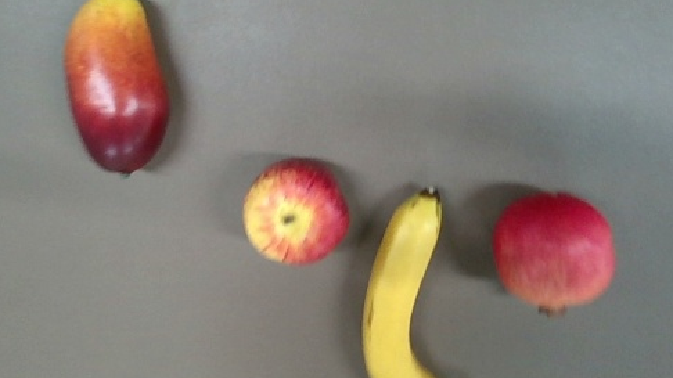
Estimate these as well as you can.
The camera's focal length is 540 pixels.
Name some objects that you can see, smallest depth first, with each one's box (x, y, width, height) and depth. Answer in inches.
red pomegranate: [493, 192, 123, 124]; 13.2 in
red yellow apple: [244, 158, 105, 106]; 13.8 in

